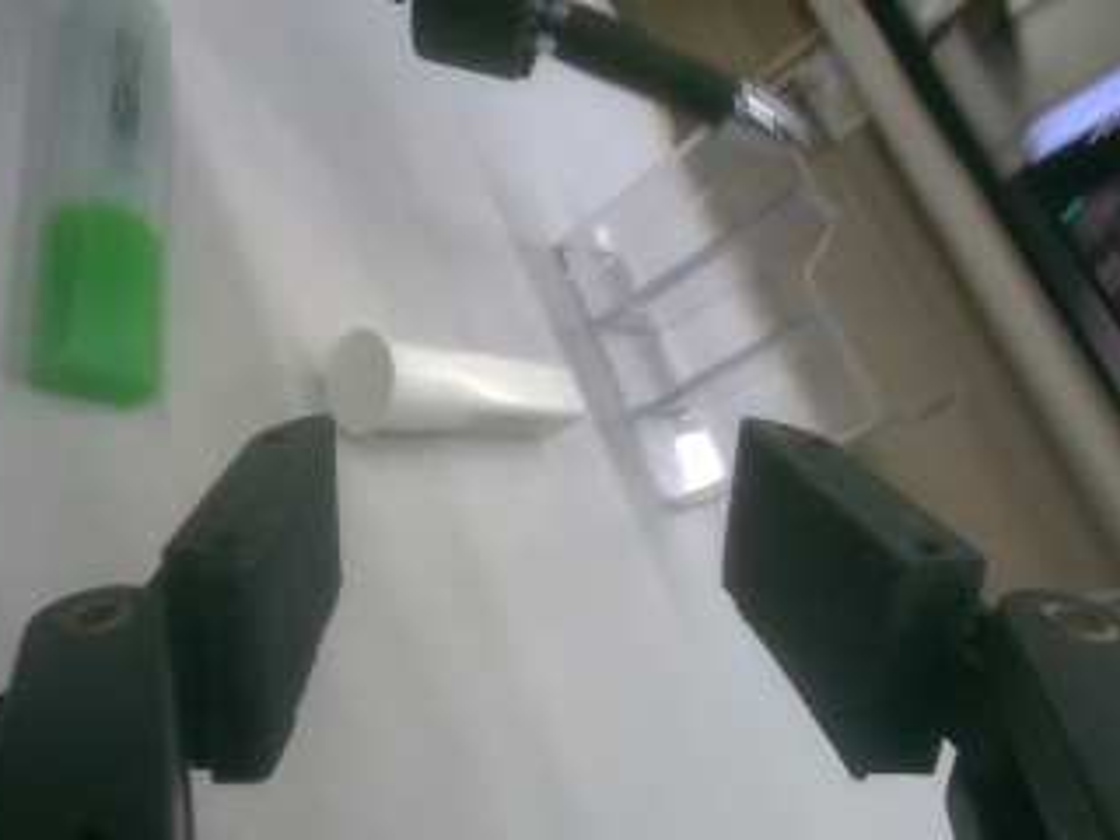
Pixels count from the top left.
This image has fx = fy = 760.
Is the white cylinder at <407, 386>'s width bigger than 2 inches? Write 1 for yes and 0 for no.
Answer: 0
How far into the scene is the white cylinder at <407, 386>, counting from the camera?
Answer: 7.5 inches
